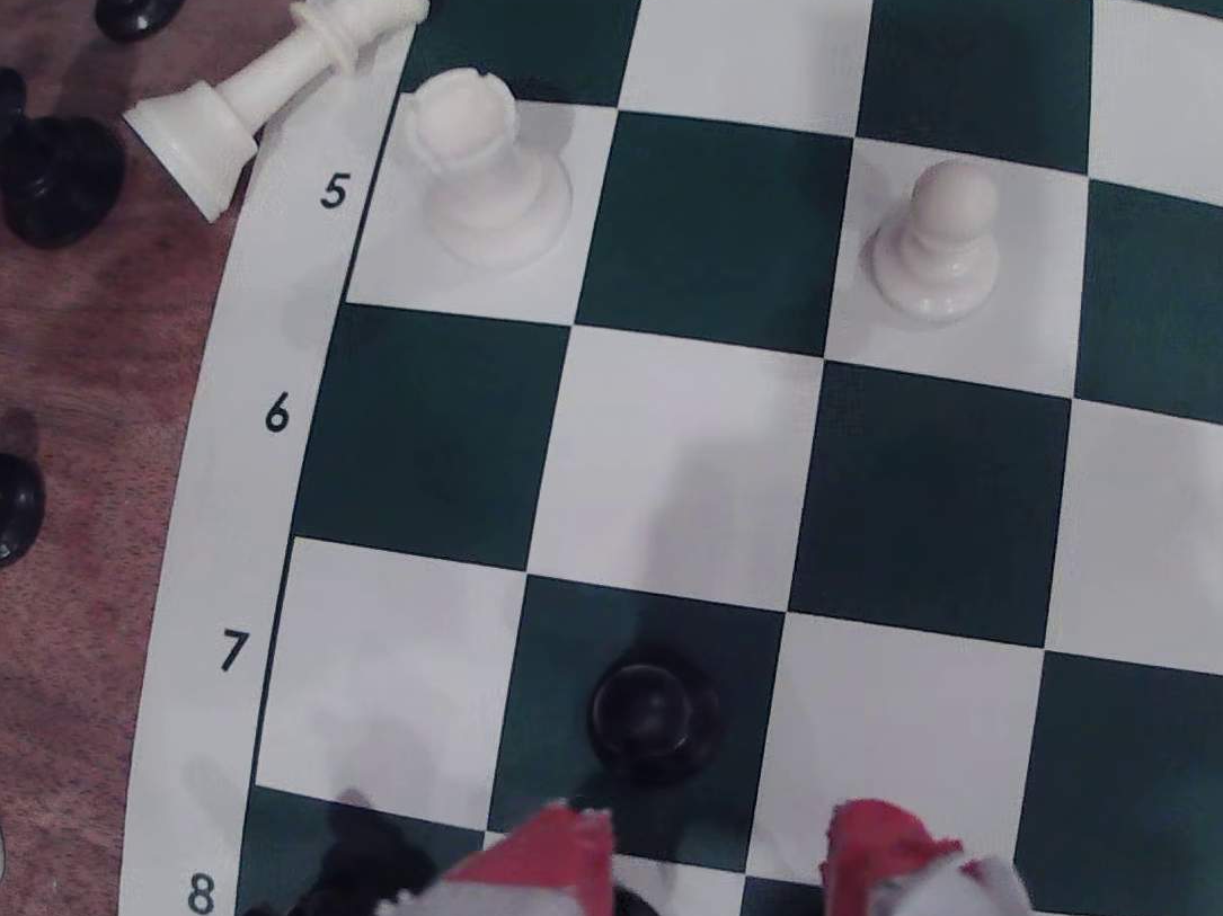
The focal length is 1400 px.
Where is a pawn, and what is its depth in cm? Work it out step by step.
Pixel: (653, 714)
Edge pixels: (620, 777), (690, 660)
Size in pixels = sqrt((690 - 620)**2 + (777 - 660)**2) = 136 px
Real size ~ 1.8 cm
Distance = focal length * real size / size in pixels = 1400 * 1.8 / 136 = 18.5 cm
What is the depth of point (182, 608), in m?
0.195
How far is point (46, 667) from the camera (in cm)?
19.6
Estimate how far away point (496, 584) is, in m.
0.193
